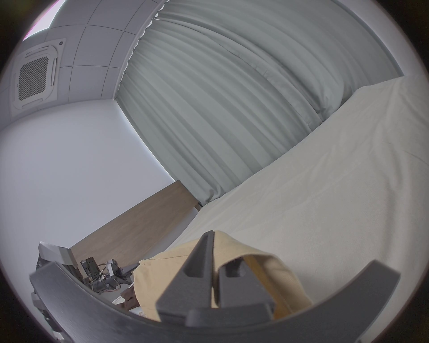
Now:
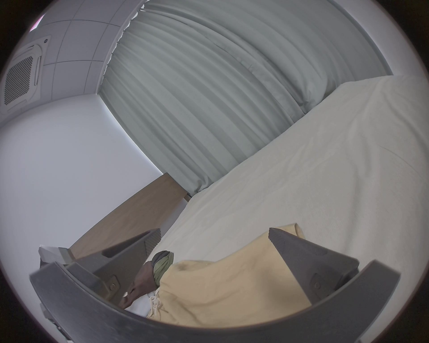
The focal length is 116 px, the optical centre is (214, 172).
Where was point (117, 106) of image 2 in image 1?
[133, 113]
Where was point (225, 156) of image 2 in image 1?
[239, 165]
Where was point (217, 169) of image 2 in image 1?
[230, 179]
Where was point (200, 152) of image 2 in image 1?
[214, 161]
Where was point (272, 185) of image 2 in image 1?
[292, 199]
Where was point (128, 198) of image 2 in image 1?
[138, 203]
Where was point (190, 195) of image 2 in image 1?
[201, 205]
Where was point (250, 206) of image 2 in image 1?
[266, 222]
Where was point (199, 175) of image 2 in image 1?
[211, 185]
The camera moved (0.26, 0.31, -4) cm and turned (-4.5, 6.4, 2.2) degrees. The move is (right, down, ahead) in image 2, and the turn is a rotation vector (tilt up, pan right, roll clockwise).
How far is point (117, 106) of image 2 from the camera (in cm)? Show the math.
Same point in image 1: (133, 113)
Lens distortion: too large to triangulate
Estimated depth: about 120.7 cm
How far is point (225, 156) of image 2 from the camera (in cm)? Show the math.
Same point in image 1: (239, 165)
Lens distortion: small
Corrected for the turn = (239, 165) rotated by (4.5, -6.4, -2.2) degrees = (225, 155)
Shift in y = 155 - 156 = -1 px, too small to triangulate
Estimated depth: about 112.5 cm
